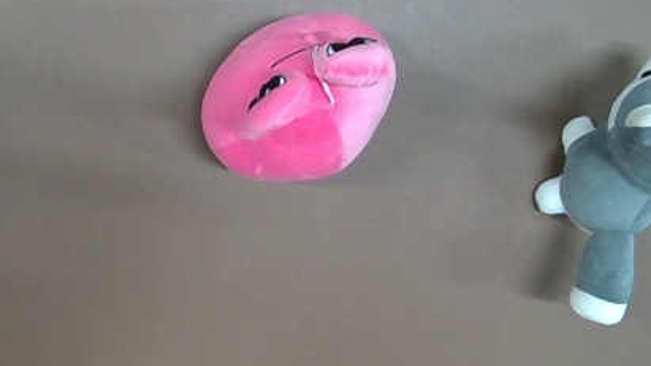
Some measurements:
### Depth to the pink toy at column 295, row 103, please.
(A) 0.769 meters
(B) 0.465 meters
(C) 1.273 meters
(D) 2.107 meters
(B)

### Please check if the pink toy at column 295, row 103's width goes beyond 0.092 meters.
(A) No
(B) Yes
(B)

